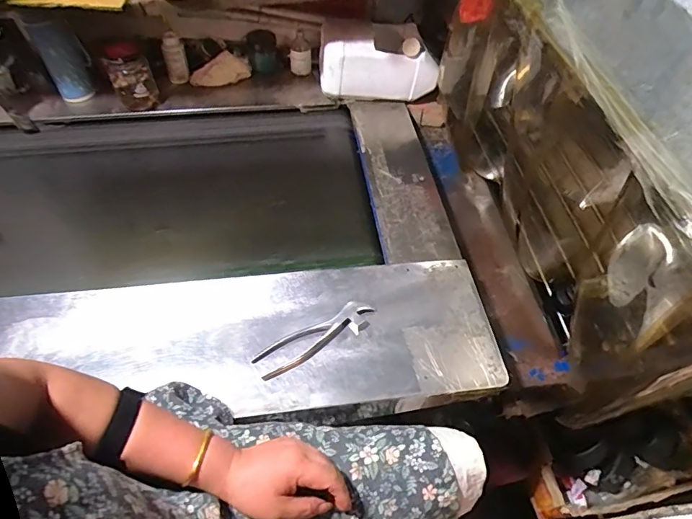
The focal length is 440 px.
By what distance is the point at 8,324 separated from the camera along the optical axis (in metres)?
0.643

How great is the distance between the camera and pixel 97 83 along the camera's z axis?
3.261ft

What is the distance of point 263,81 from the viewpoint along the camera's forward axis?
1072 mm

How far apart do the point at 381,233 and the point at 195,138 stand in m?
0.476

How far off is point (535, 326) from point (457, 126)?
20.51 inches

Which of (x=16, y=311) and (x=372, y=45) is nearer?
(x=16, y=311)

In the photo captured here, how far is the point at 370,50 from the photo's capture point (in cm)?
95.9

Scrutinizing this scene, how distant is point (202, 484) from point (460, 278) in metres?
0.475

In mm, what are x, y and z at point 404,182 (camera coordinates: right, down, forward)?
(116, -153, 876)

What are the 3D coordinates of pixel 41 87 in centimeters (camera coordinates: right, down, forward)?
(-66.4, -37.5, 96.8)

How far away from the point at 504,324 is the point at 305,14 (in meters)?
0.789

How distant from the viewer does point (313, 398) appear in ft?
1.978

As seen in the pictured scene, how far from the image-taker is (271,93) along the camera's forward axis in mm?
1045

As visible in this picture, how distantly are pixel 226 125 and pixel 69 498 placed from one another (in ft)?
2.833

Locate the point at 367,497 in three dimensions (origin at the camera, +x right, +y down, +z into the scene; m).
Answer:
(0.025, 0.269, 0.501)

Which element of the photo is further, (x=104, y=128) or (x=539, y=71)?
(x=104, y=128)

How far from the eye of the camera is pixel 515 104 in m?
0.825

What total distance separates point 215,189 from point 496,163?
61.0 cm

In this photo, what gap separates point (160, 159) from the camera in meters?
0.927

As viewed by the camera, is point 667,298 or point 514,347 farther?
point 514,347

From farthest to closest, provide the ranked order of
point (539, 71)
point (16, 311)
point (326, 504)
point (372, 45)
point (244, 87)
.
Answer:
point (244, 87)
point (372, 45)
point (539, 71)
point (16, 311)
point (326, 504)

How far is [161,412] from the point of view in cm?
46.6

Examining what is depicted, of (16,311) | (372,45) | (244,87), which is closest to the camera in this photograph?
(16,311)
